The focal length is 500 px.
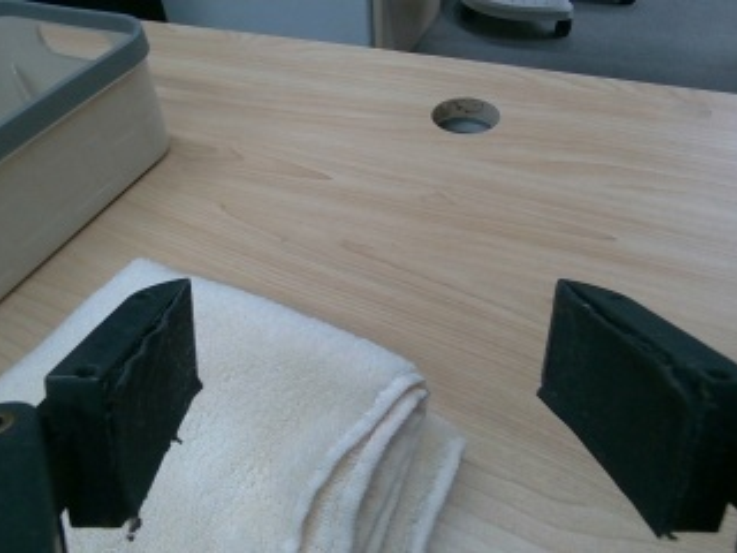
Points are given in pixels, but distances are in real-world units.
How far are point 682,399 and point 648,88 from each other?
39.7 cm

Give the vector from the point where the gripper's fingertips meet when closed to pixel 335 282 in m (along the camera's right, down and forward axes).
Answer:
(-0.018, -0.003, 0.162)

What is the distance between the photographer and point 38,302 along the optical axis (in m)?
0.27

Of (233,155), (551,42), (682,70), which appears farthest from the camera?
(551,42)

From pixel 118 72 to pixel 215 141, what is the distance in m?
0.09

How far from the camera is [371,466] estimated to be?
0.518ft

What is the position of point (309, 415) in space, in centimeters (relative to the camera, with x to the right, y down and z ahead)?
(-2.0, 4.8, 17.0)

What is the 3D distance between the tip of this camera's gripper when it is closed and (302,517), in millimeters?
82

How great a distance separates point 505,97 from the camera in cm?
39.2

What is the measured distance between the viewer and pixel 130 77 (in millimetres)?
302

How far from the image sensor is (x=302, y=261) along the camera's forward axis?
0.29 meters

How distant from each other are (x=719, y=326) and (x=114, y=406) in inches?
10.72

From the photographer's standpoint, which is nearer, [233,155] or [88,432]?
[88,432]

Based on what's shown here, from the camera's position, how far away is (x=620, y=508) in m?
0.20

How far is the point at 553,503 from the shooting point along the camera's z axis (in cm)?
19.8

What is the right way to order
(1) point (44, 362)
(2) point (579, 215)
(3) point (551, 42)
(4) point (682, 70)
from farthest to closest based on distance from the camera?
(3) point (551, 42), (4) point (682, 70), (2) point (579, 215), (1) point (44, 362)

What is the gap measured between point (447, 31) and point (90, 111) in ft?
5.58

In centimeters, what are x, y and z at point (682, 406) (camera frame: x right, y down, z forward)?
(4.0, 1.7, 6.7)

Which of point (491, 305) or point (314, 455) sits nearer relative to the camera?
point (314, 455)

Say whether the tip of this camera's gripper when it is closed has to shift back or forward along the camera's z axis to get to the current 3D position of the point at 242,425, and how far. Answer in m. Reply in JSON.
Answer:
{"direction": "forward", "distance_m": 0.061}

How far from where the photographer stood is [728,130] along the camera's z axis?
35.1cm

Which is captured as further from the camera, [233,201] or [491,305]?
[233,201]

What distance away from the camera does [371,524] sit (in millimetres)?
162

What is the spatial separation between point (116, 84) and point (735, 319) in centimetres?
35.9

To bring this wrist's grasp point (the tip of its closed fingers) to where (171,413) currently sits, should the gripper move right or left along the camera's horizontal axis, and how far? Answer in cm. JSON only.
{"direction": "left", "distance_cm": 3.2}

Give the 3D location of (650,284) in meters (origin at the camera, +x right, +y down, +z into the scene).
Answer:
(0.143, 0.004, 0.267)

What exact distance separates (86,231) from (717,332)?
35.6 centimetres
